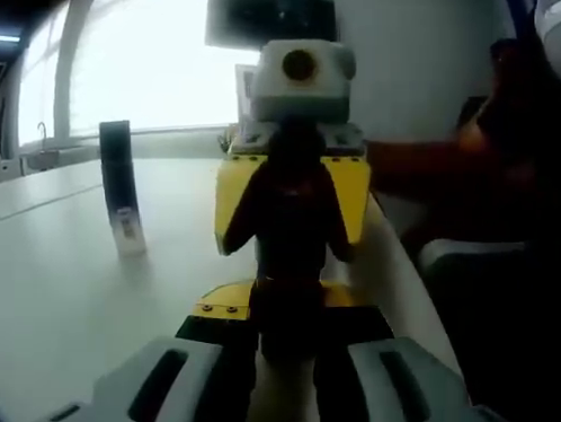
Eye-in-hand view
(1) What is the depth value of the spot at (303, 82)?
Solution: 16.0 cm
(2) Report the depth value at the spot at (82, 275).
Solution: 16.5 cm
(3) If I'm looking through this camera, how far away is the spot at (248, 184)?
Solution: 10.0 cm
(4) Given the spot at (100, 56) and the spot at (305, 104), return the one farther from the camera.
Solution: The spot at (100, 56)
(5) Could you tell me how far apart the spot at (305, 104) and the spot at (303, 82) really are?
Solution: 1.7 cm
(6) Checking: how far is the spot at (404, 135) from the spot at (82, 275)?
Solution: 126.1 cm
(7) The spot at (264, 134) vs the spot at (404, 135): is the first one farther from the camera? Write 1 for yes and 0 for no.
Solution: 0
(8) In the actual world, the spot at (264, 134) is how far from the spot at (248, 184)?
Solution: 6.5 cm
